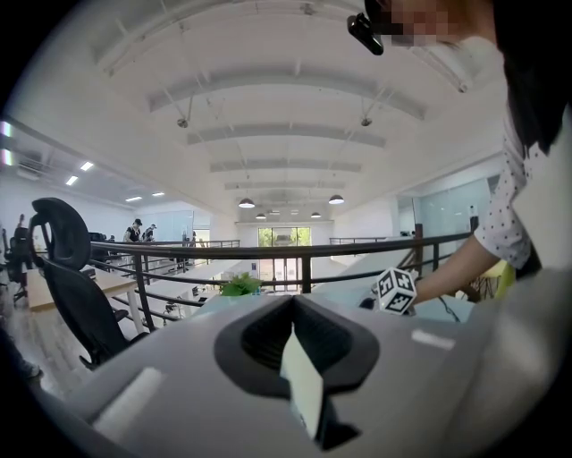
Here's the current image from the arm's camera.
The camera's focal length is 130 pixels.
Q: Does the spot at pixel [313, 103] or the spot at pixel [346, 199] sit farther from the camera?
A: The spot at pixel [346, 199]
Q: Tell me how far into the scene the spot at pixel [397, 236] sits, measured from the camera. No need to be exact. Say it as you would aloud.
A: Three hundred fifty-seven centimetres
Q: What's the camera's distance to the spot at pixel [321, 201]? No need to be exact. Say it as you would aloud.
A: Six hundred fifty-eight centimetres
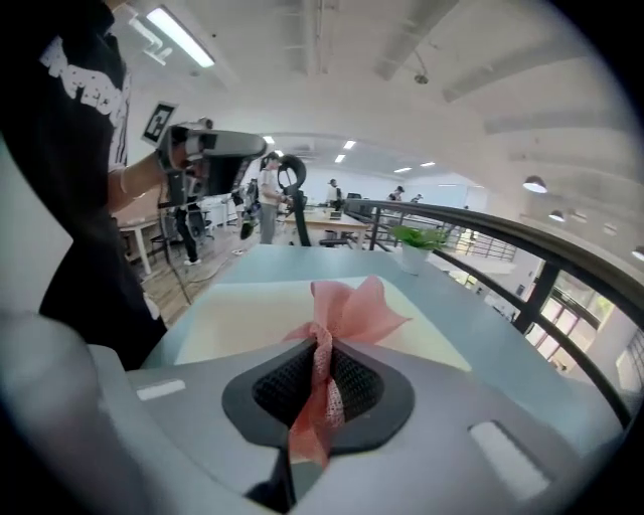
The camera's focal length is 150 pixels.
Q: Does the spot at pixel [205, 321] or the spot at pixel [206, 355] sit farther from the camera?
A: The spot at pixel [205, 321]
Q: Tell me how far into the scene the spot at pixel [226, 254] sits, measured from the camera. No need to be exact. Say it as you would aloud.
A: Two hundred forty-five centimetres
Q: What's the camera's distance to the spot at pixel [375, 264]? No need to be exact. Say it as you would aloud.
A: Fifty-five centimetres
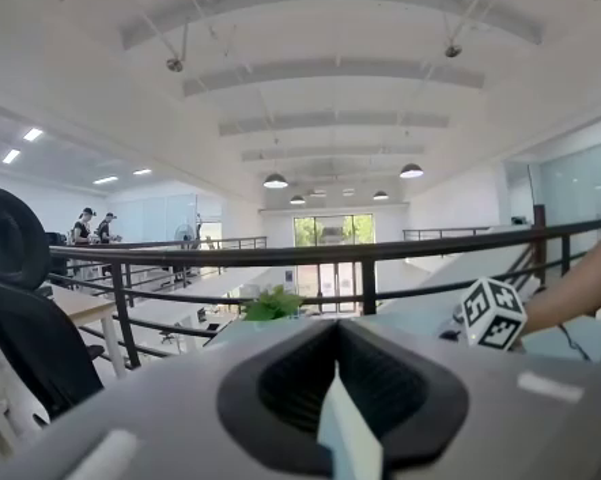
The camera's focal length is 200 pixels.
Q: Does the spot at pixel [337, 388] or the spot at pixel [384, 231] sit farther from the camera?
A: The spot at pixel [384, 231]
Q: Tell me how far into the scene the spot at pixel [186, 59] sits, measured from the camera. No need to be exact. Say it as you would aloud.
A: Two hundred thirty-eight centimetres
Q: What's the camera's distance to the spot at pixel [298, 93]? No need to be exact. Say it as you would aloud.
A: Three hundred forty-five centimetres
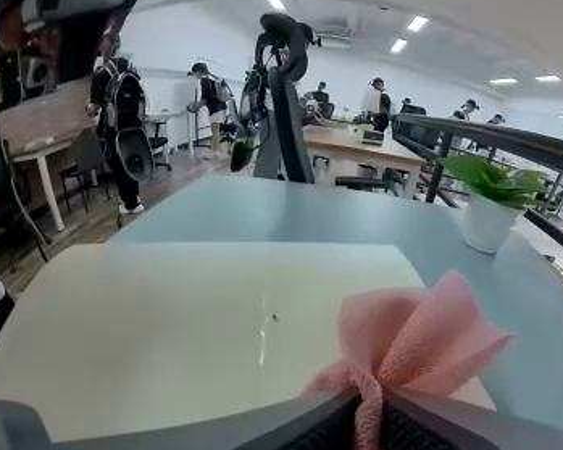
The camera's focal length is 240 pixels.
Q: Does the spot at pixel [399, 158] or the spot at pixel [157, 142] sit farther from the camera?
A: The spot at pixel [157, 142]
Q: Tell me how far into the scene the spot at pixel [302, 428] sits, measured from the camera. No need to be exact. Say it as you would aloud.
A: Seven centimetres
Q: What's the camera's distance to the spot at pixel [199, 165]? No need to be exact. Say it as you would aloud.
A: Three hundred eighty-seven centimetres
